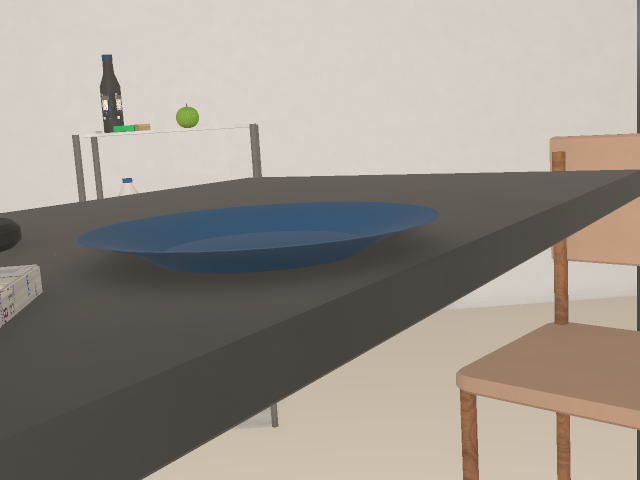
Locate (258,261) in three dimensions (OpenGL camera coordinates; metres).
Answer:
(-0.031, -0.011, -0.378)

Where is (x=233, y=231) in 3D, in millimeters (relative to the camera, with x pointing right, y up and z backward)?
(-59, 6, -512)

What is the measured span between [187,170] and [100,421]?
3298 millimetres

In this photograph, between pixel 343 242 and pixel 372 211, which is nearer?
pixel 343 242

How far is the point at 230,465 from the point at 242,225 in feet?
5.50

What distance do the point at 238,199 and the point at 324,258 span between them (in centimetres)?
44.0

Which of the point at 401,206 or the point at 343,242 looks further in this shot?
the point at 401,206

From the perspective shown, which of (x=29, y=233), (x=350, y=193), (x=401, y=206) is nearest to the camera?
(x=401, y=206)

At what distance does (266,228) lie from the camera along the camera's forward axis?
1.693 ft

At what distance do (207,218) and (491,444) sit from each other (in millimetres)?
1762

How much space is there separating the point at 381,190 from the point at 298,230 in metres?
0.33

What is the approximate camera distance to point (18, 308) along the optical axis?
331 millimetres

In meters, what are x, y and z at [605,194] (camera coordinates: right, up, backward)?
(0.273, 0.043, -0.720)

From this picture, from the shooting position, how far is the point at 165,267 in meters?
0.41

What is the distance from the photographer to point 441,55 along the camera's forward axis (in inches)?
135.08

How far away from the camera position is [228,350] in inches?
10.16

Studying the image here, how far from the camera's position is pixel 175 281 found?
37.9 centimetres

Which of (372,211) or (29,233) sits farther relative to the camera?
(29,233)

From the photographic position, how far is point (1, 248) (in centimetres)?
52.0

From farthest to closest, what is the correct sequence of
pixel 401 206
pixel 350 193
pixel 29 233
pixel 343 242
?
1. pixel 350 193
2. pixel 29 233
3. pixel 401 206
4. pixel 343 242

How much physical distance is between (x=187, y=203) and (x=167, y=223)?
30.6 cm

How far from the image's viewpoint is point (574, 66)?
3.47 metres

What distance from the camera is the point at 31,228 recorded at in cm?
66.2
